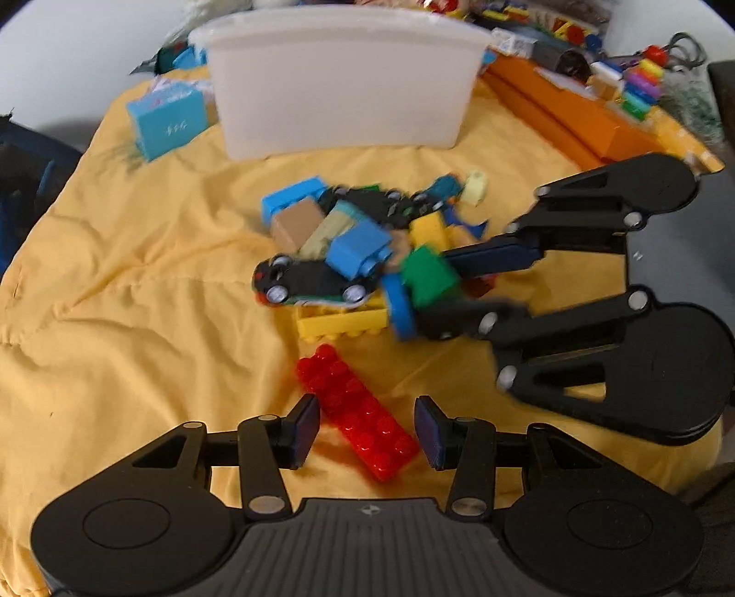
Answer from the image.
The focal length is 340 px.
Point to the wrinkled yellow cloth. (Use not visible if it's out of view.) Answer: (138, 293)
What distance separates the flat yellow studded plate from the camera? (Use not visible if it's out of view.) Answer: 18.6 cm or so.
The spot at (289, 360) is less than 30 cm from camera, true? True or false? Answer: True
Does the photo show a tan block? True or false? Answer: True
